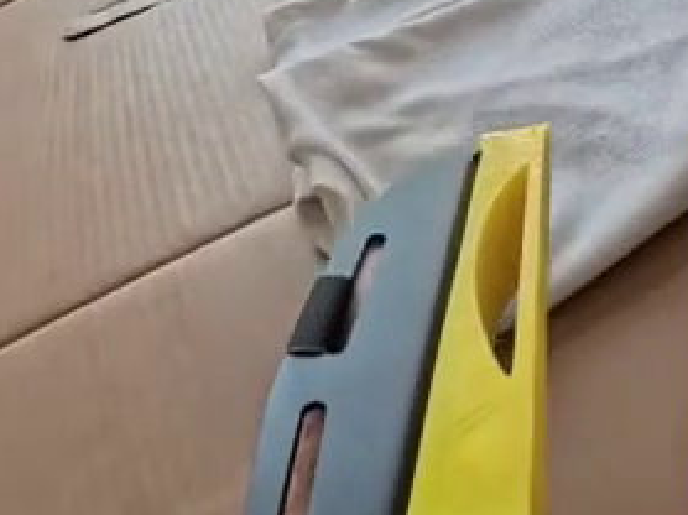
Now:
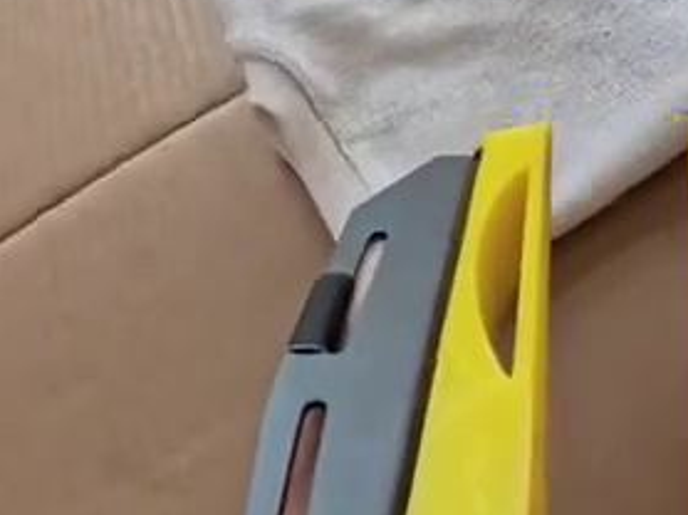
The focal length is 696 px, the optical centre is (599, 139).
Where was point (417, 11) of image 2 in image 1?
[441, 131]
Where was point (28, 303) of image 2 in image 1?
[62, 377]
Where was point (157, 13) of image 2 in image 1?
[200, 149]
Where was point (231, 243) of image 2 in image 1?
[270, 321]
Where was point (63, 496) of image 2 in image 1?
out of view
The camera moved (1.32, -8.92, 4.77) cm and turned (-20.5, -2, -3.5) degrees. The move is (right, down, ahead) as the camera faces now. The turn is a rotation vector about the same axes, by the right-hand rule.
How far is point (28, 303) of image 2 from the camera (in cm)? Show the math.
Match in image 1: (62, 377)
Lens distortion: too large to triangulate
Estimated depth: about 28.9 cm
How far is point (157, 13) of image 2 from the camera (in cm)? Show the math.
Match in image 1: (200, 149)
Lens distortion: too large to triangulate
Estimated depth: about 37.8 cm
